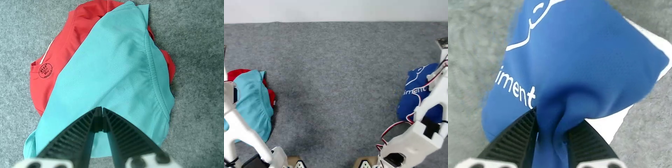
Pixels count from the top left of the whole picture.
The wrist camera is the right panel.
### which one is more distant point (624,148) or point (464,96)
point (624,148)

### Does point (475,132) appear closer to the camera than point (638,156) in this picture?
yes

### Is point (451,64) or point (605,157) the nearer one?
point (605,157)

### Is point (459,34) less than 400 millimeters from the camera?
yes

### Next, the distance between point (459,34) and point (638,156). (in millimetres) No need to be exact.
305 millimeters

